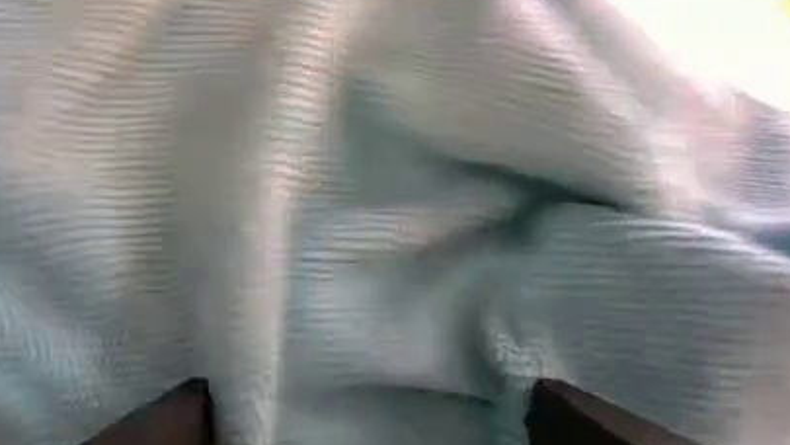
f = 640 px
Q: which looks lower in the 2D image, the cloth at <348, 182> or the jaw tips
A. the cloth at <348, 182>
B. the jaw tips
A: B. the jaw tips
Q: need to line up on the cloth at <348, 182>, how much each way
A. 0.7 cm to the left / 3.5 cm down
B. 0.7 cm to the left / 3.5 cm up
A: B. 0.7 cm to the left / 3.5 cm up
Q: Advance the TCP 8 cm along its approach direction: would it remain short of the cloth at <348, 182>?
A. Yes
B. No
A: B. No
